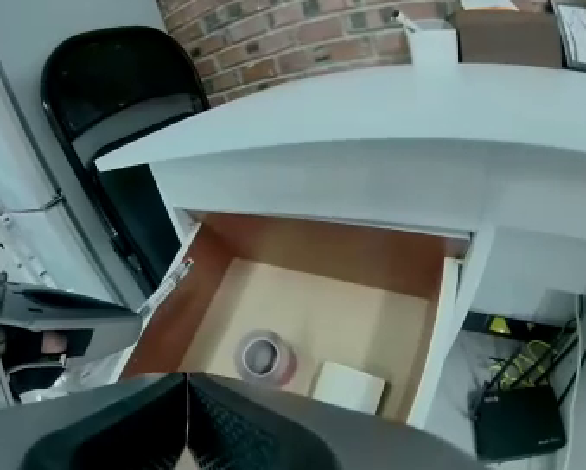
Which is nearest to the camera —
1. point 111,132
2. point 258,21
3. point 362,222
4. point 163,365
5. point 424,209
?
point 424,209

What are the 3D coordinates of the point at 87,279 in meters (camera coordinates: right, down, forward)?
(-0.467, 0.103, 0.468)

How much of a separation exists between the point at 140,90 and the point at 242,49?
338 mm

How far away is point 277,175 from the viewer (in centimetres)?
21.8

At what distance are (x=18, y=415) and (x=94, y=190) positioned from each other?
0.502 metres

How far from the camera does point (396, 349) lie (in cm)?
28.2

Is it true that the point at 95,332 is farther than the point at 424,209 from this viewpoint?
No

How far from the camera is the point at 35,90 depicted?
29.8 centimetres

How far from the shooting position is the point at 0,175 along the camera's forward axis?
0.349 m

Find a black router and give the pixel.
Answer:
(522,417)

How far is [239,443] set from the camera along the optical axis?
69 millimetres

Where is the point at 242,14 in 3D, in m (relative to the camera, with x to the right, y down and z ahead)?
(-0.087, -0.605, 0.603)

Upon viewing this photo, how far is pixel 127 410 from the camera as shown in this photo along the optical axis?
0.057 meters

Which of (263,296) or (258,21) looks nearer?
(263,296)

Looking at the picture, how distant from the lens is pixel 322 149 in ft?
0.628

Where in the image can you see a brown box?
[505,33]

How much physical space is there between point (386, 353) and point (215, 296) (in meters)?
0.240

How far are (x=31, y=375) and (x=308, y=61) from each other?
2.634 feet

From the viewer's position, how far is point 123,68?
438 mm
